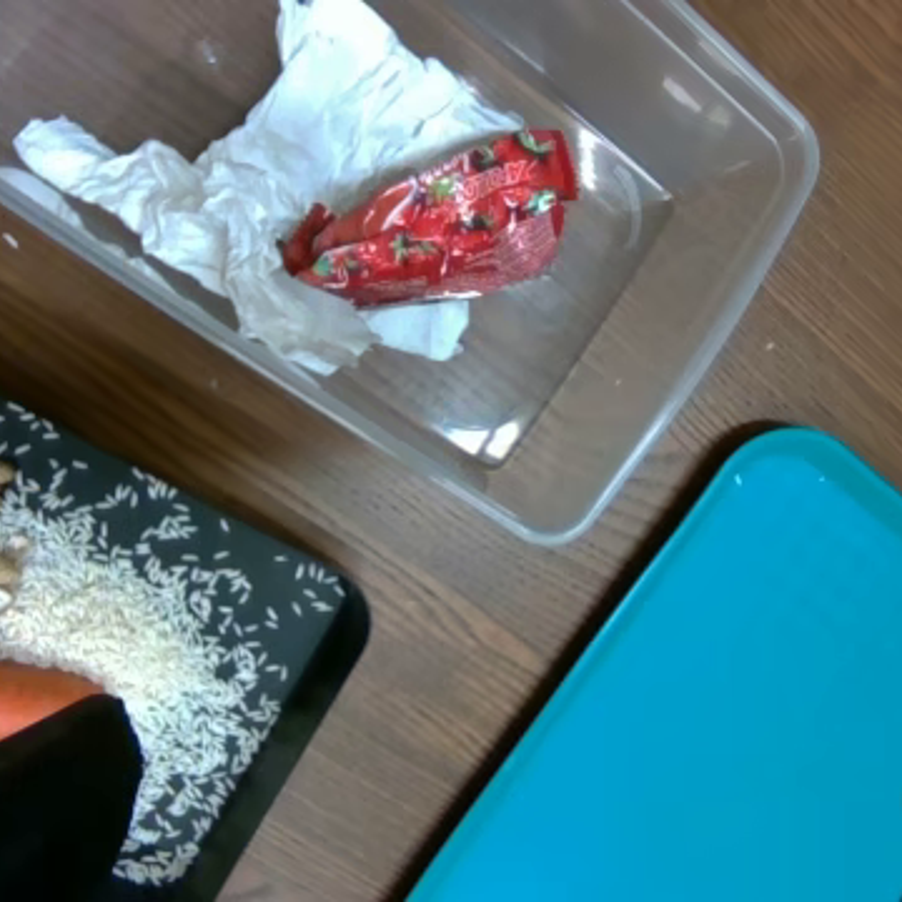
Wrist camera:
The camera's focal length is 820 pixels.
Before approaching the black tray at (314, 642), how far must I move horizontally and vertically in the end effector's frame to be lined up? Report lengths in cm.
9.7 centimetres to the left, 16.7 centimetres down

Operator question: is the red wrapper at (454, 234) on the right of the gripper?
no

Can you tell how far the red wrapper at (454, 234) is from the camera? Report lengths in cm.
roughly 30.8 centimetres

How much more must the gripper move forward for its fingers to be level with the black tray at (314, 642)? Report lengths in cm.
roughly 22.2 centimetres

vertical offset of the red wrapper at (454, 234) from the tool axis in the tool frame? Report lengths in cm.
1.1 centimetres up

